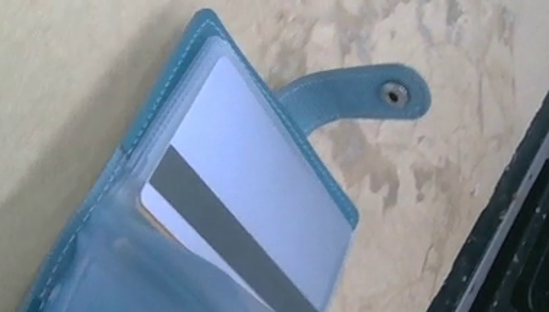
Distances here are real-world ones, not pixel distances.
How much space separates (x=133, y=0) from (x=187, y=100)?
37 mm

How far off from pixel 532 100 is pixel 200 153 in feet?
0.948

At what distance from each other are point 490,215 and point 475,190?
0.022m

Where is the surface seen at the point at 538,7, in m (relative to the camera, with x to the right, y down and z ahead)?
(0.180, -0.100, 0.428)

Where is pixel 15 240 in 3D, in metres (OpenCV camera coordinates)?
(-0.064, 0.021, 0.156)

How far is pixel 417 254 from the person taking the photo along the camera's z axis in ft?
0.922

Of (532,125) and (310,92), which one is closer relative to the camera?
(310,92)

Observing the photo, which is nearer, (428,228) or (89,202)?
(89,202)

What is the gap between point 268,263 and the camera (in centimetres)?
19.5

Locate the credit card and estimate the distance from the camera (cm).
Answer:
(262, 179), 19.8 cm

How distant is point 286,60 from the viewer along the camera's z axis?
23.8 cm

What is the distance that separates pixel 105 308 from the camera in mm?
159

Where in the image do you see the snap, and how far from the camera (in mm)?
(396,95), 229 mm

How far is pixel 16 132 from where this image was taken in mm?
162

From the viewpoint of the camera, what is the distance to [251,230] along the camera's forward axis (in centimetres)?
19.2

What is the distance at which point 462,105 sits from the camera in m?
0.332

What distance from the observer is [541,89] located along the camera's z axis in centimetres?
41.3

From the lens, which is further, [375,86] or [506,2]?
[506,2]

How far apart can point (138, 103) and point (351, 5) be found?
0.397 ft
